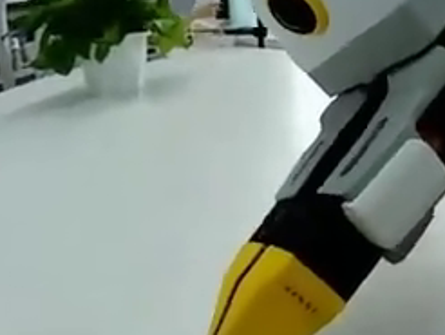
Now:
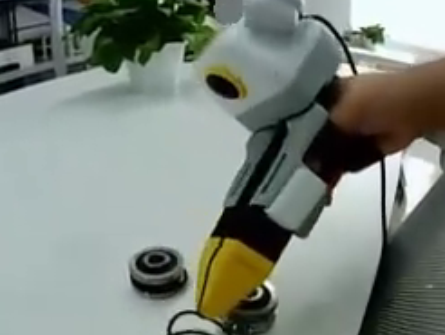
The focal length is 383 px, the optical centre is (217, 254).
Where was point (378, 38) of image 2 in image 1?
hidden
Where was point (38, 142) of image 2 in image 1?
out of view
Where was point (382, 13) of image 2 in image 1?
hidden
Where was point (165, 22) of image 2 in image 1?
[125, 9]
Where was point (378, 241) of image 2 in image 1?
out of view
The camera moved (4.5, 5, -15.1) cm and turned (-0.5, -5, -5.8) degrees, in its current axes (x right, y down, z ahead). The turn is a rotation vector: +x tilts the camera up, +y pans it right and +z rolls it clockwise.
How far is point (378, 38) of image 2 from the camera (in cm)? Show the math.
Match in image 1: hidden, so can't triangulate
Depth by eye ≈ 366.2 cm
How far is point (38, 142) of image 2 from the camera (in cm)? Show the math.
Match in image 1: out of view, so can't triangulate
Depth by eye ≈ 58.7 cm
